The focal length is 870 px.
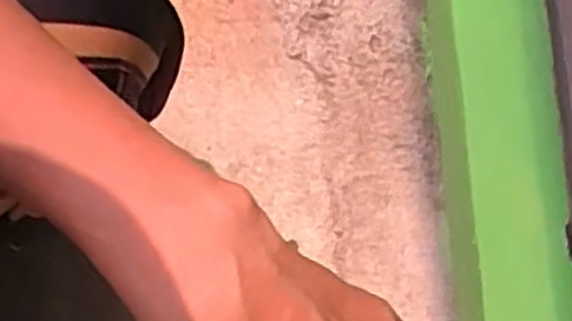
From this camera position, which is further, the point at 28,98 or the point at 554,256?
the point at 554,256

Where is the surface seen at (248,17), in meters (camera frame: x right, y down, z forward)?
(-0.030, -0.113, 0.687)

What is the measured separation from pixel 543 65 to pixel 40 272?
371 mm

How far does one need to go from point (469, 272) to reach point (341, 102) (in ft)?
0.562

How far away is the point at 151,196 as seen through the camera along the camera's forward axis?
0.249 meters

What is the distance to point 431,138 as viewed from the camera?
64.1 centimetres

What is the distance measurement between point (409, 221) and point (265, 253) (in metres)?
0.382

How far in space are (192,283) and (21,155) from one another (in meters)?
0.066

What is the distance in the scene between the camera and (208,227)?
24.6 cm

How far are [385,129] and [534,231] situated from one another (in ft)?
0.464

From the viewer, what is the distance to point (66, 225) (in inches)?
10.13

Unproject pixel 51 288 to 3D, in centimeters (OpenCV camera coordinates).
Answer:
(-17.1, 9.3, 62.4)

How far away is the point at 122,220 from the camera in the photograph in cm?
24.5

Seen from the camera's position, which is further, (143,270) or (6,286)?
(6,286)

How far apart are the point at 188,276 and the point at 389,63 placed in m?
0.445

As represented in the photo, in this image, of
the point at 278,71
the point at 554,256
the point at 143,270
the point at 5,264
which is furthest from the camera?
the point at 278,71

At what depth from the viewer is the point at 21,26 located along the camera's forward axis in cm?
28.3

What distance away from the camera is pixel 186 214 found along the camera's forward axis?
0.811ft

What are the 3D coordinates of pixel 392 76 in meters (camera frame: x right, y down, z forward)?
(0.080, -0.063, 0.657)

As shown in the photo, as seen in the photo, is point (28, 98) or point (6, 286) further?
point (6, 286)

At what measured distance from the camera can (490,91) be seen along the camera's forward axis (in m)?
0.569

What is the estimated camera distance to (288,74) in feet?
2.212

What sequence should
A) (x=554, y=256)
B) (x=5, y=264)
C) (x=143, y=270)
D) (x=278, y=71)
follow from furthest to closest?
1. (x=278, y=71)
2. (x=5, y=264)
3. (x=554, y=256)
4. (x=143, y=270)
